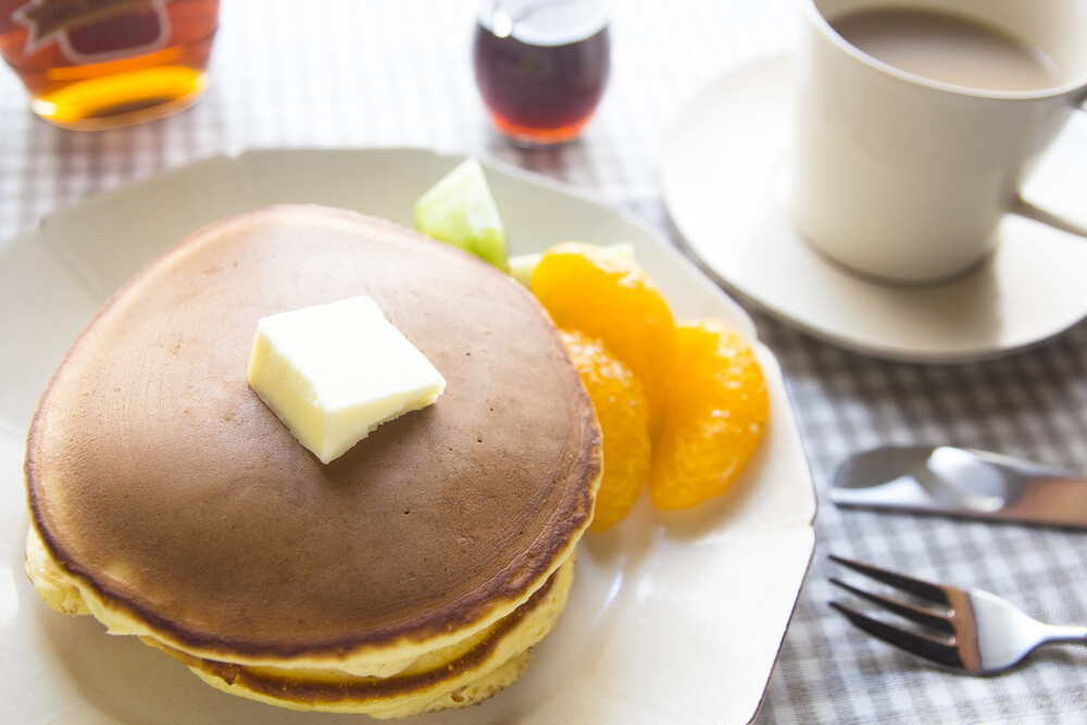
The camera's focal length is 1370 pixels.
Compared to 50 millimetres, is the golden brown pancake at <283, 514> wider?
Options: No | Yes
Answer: Yes
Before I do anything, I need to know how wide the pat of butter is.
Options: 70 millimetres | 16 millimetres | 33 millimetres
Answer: 33 millimetres
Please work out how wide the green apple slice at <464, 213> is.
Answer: 19 millimetres
